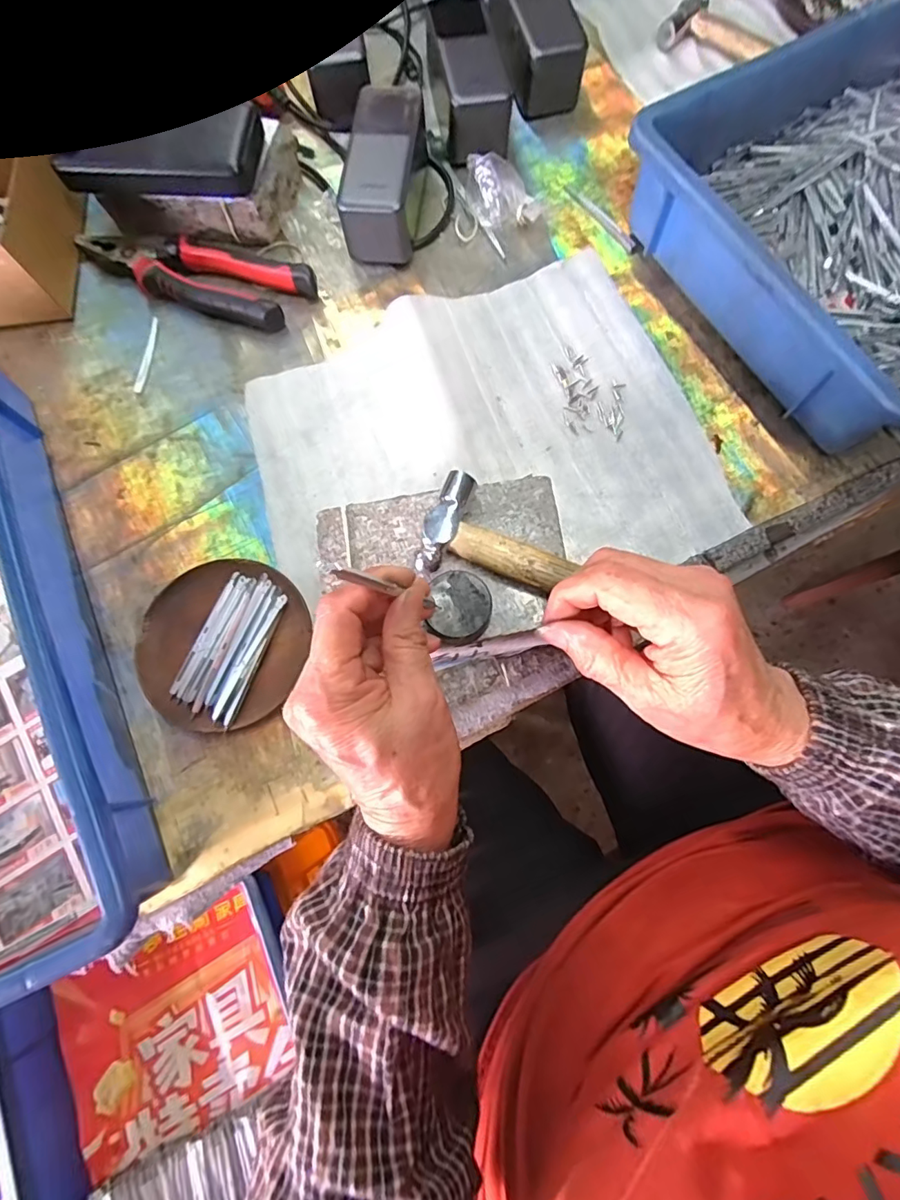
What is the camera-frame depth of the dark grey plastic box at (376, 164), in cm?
43.3
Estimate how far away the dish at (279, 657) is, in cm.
35.4
